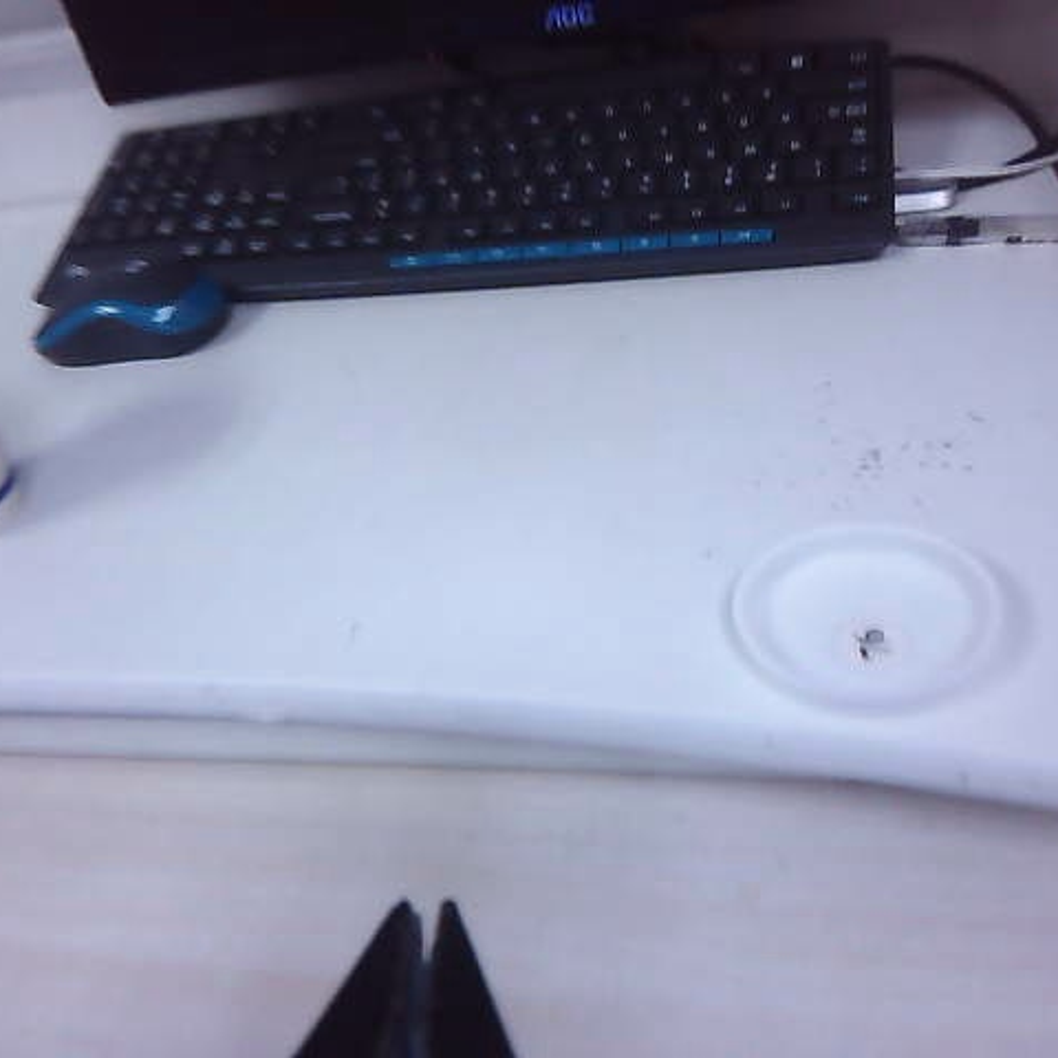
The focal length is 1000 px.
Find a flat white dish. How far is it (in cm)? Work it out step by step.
Position in the image: (867, 616)
Opposite edges: (726, 619), (1023, 619)
Size in the image = 1023 - 726 = 297 px
Real size ≈ 7.8 cm
Distance from the camera = focal length * real size / size in the image = 1000 * 7.8 / 297 = 26.3 cm
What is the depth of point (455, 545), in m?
0.34
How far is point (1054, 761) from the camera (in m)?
0.24
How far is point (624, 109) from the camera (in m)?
0.51
